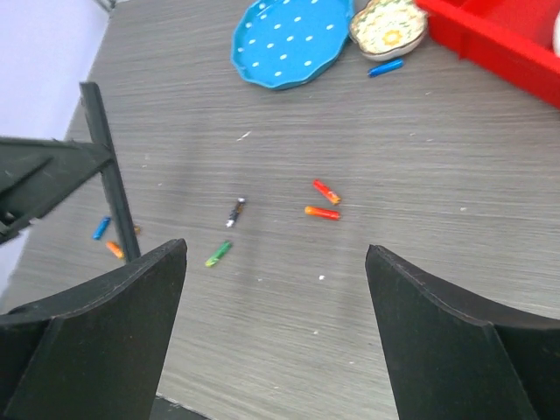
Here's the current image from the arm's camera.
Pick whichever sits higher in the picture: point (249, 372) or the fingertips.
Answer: the fingertips
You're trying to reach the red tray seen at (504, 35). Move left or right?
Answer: right
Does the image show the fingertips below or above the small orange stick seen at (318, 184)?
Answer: below
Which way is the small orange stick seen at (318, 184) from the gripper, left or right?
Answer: right
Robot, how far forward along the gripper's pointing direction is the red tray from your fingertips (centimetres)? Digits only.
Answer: 25.6
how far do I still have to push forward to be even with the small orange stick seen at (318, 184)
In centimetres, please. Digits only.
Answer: 21.9
